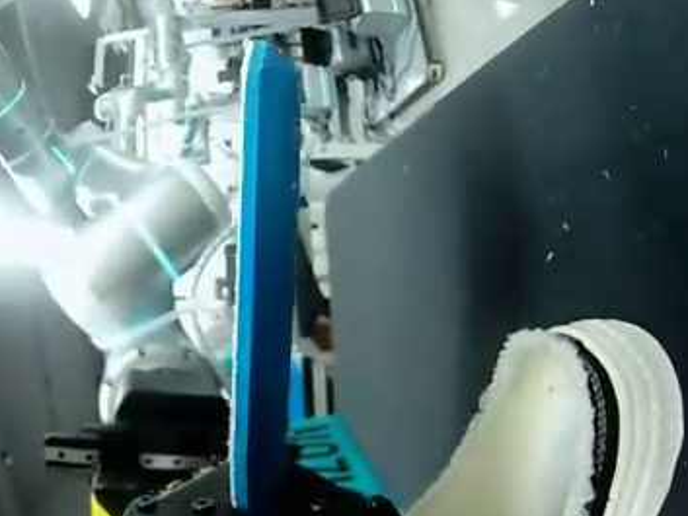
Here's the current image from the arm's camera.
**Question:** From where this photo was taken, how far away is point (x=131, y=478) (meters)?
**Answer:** Looks like 0.156 meters.

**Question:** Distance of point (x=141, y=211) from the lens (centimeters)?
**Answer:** Maybe 31.2 centimeters.

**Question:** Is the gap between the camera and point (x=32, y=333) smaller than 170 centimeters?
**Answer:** no

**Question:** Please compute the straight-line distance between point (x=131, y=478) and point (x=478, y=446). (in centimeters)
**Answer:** I'd say 16.0 centimeters.

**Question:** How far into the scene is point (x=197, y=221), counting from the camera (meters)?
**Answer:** Point (x=197, y=221) sits about 0.330 meters away.

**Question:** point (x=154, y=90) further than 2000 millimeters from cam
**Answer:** no

